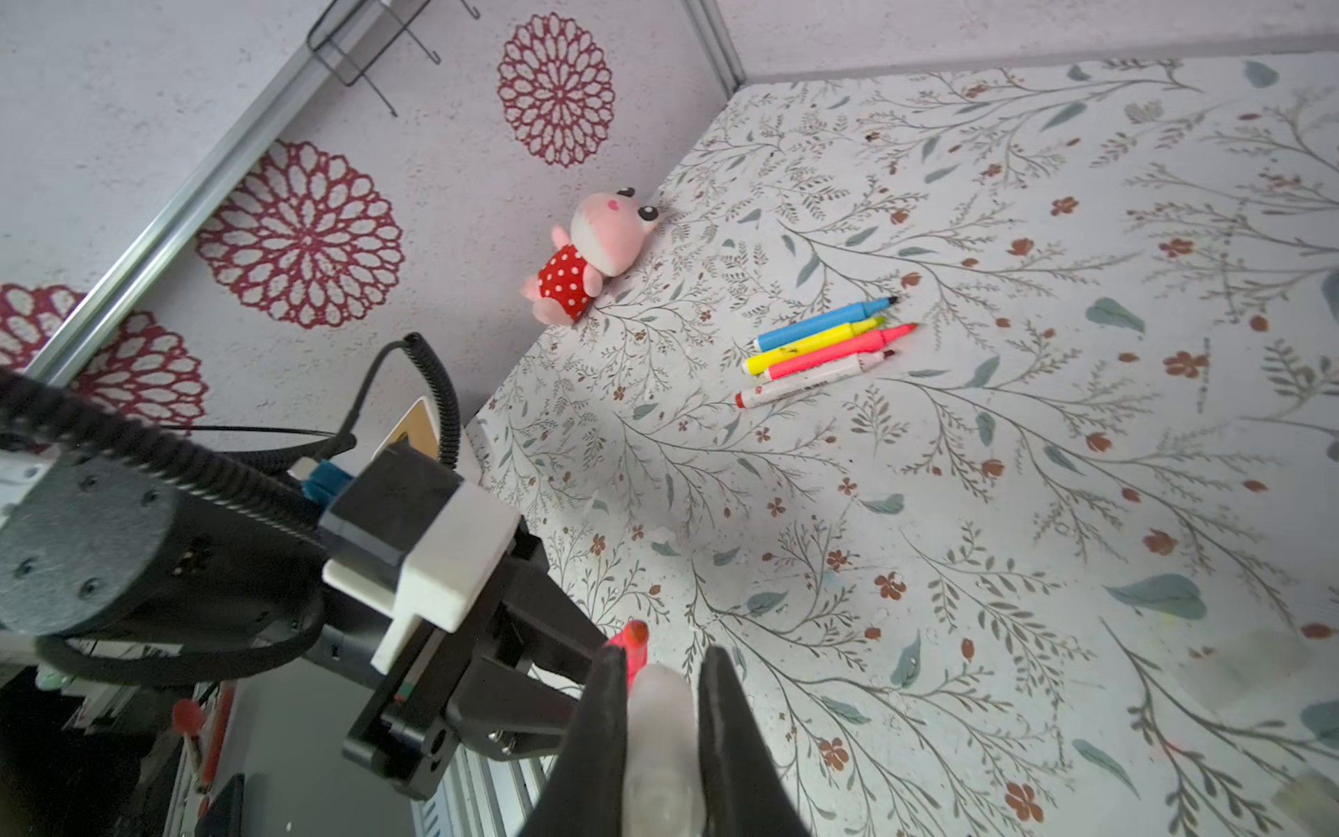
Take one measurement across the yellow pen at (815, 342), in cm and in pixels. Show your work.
True span ≈ 11.9 cm
Edges: (744, 369), (882, 317)
Span in pixels = √((882 − 744)² + (369 − 317)²) = 147 px
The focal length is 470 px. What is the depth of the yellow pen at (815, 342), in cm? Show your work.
Distance from the camera = focal length × true span / span in pixels = 470 × 11.9 / 147 = 38.0 cm
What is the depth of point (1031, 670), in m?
0.241
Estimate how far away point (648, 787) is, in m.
0.061
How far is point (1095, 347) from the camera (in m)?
0.292
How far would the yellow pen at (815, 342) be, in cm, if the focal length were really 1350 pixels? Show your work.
Distance from the camera = focal length × true span / span in pixels = 1350 × 11.9 / 147 = 109.3 cm
